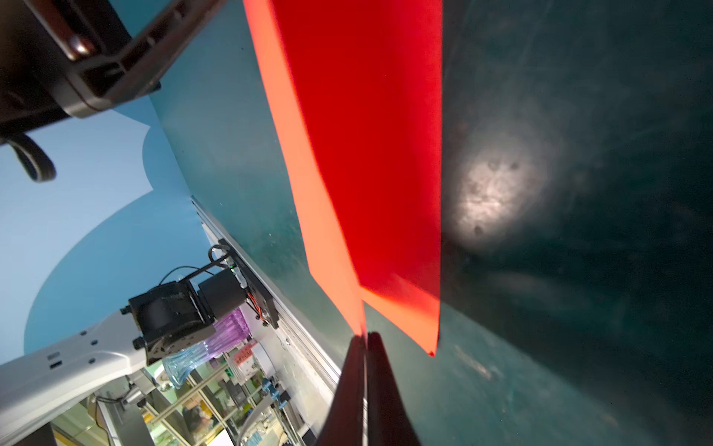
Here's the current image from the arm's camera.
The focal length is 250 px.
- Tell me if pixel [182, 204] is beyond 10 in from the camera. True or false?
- true
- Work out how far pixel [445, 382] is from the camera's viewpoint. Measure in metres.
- 0.119 m
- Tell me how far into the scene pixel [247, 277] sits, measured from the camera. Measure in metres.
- 0.383 m
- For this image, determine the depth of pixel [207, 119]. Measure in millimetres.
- 241 mm
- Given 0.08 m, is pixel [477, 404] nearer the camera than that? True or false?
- false
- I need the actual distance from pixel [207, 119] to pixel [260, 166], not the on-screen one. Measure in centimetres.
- 10.4 cm
